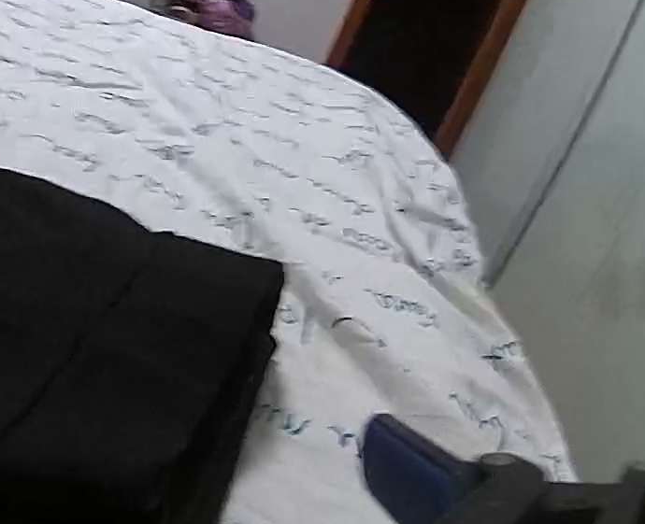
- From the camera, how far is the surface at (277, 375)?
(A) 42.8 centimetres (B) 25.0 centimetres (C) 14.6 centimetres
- B
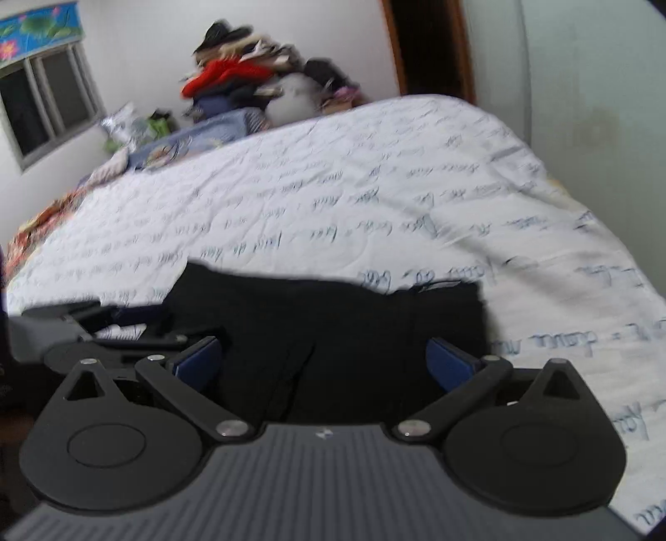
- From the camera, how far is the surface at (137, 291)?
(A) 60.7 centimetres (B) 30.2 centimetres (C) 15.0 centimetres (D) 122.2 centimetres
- B
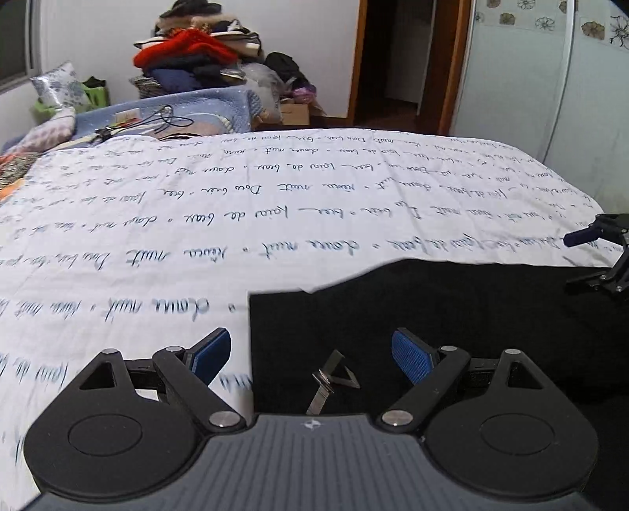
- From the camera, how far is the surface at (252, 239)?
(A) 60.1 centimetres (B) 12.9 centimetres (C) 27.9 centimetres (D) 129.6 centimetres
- C
